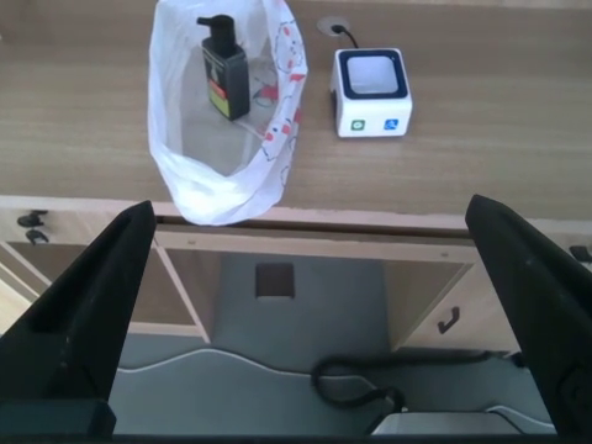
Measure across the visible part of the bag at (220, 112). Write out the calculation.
Physical size ≈ 17.6 cm
Opposite edges: (148, 112), (299, 112)
Size in pixels = 299 - 148 = 151 px
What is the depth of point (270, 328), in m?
1.14
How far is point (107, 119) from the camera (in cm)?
58.1
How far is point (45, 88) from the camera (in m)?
0.62
